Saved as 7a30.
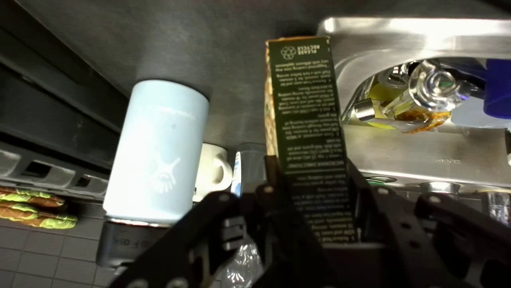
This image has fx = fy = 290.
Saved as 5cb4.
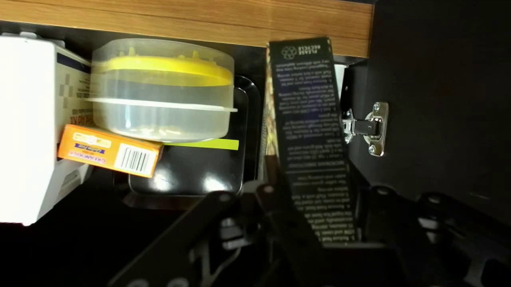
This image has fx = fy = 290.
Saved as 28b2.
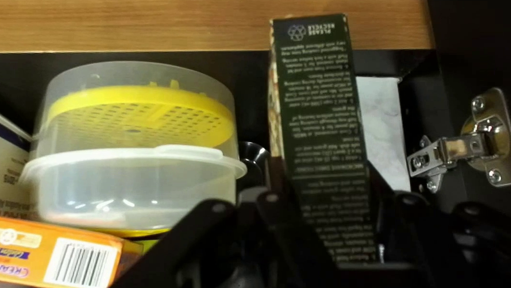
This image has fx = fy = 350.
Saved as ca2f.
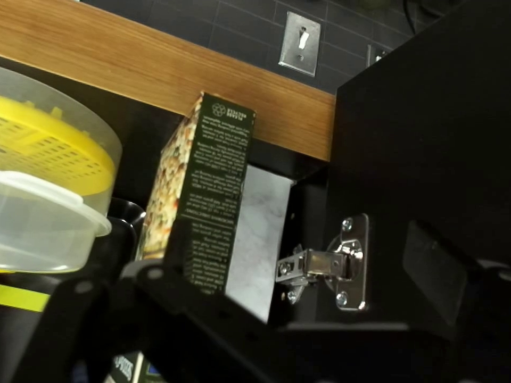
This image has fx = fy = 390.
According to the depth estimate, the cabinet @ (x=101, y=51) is 246 mm from the camera.
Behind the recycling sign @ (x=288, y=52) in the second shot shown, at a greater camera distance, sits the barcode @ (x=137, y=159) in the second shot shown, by 195 mm.
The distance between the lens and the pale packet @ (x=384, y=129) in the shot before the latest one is 277 mm.
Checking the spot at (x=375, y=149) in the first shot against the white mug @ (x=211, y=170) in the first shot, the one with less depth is the white mug @ (x=211, y=170) in the first shot.
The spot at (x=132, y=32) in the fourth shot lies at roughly 259 mm from the camera.
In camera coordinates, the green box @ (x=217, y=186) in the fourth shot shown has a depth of 207 mm.
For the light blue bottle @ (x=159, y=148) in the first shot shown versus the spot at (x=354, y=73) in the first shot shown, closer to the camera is the spot at (x=354, y=73) in the first shot shown.
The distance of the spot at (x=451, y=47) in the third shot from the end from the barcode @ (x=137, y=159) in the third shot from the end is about 325 mm.
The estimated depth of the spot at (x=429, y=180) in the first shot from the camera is 507 mm.
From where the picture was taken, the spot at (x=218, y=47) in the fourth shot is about 623 mm away.
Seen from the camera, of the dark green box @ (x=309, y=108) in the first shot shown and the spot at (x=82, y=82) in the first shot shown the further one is the spot at (x=82, y=82) in the first shot shown.
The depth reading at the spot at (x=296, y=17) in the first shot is 163 mm.
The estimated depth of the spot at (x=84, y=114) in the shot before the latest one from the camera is 247 mm.
